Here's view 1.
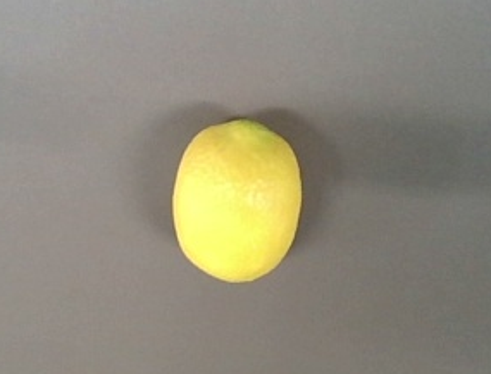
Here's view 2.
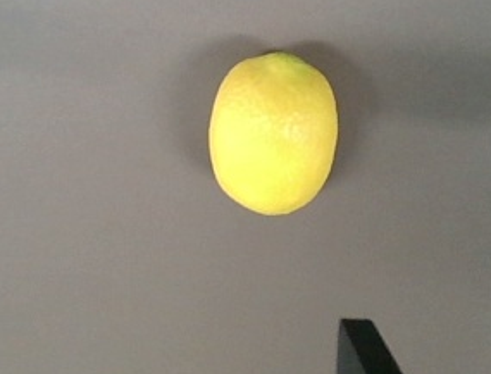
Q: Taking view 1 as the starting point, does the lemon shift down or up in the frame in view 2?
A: up
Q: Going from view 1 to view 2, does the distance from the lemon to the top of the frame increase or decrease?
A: decrease
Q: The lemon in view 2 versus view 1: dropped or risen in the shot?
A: risen
